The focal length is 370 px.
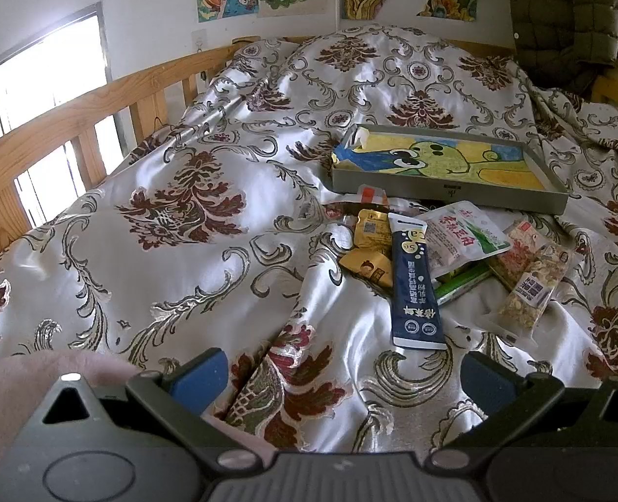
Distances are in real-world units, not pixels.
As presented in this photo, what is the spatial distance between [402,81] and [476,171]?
0.394m

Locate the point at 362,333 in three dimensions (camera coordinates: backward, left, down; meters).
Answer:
(-0.270, -0.041, 0.063)

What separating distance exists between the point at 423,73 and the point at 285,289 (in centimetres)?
77.6

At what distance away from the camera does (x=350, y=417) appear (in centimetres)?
21.9

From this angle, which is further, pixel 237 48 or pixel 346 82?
pixel 237 48

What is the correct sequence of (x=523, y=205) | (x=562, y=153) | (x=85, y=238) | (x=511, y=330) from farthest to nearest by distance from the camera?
(x=562, y=153) > (x=523, y=205) > (x=85, y=238) > (x=511, y=330)

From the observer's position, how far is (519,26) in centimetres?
86.0

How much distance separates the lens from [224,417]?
0.733 feet

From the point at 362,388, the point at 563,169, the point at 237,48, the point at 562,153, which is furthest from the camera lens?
the point at 237,48

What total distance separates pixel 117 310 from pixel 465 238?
0.359 m

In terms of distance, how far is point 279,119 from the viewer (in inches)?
27.80

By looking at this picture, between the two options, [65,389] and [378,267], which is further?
[378,267]

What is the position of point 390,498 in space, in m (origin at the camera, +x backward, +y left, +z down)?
(-0.047, -0.012, 0.039)

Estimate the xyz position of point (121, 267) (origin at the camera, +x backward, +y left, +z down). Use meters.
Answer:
(-0.318, 0.182, 0.014)

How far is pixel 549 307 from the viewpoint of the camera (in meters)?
0.297

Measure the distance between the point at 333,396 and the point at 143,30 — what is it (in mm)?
1615

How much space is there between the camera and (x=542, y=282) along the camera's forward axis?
0.288 meters

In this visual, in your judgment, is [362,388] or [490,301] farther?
[490,301]

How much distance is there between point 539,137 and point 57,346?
901 mm

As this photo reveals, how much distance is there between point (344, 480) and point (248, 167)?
0.445 m

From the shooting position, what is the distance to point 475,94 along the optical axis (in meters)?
0.800

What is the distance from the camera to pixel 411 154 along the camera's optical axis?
0.629m

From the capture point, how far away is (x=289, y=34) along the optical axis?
1.220 metres
